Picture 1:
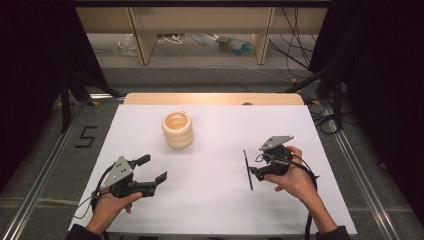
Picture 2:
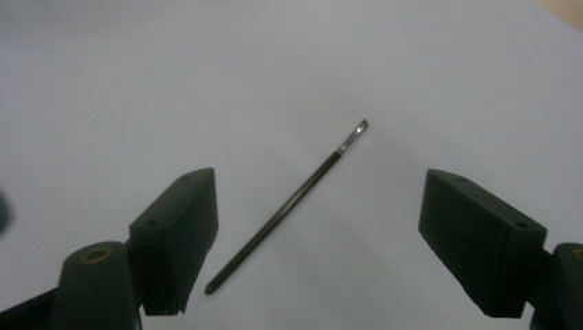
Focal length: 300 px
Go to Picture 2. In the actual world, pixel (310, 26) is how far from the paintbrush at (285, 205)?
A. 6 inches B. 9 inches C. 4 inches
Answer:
A. 6 inches
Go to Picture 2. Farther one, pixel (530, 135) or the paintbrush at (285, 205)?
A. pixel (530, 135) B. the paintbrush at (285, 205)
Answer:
A. pixel (530, 135)
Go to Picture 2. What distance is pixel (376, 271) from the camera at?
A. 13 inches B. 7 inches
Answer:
B. 7 inches
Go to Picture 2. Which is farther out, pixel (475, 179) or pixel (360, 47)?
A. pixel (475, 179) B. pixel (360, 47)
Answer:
B. pixel (360, 47)
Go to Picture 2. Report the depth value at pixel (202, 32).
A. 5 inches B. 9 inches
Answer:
B. 9 inches
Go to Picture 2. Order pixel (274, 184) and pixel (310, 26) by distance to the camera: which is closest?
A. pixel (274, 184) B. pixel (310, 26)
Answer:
A. pixel (274, 184)
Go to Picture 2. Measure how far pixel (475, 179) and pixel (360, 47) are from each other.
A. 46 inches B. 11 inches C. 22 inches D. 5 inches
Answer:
D. 5 inches
